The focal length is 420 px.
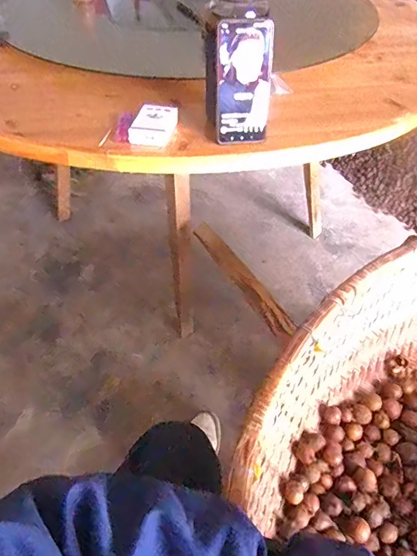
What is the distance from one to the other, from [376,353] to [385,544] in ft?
0.844

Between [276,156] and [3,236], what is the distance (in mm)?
1205

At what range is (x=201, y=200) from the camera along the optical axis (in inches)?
61.97

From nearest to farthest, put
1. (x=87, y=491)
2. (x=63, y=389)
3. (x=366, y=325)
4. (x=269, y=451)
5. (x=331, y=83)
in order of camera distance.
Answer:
(x=87, y=491) < (x=269, y=451) < (x=366, y=325) < (x=331, y=83) < (x=63, y=389)

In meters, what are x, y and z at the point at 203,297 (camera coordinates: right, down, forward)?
(-0.015, 0.055, 1.205)

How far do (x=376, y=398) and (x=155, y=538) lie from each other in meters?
0.414

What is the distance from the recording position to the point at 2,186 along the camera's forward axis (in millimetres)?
1828

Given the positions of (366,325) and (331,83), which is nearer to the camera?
(366,325)

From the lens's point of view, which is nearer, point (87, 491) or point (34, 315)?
point (87, 491)

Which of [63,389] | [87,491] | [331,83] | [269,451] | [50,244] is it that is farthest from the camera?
[50,244]

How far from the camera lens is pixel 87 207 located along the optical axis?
63.39 inches

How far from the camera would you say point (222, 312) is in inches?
47.87

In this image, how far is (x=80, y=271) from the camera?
55.10 inches

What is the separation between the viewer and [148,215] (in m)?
1.672

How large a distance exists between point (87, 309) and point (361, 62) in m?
0.980

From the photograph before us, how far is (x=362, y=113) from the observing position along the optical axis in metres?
0.736

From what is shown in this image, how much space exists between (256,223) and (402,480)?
114.7 centimetres

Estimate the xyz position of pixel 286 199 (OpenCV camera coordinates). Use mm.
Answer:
(322, -322, 1722)

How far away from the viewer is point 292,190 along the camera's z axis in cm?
171.3

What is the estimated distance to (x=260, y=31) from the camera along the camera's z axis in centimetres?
57.3

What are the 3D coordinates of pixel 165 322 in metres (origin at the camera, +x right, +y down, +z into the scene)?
(-0.131, 0.135, 1.271)

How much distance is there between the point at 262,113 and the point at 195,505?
1.758 ft
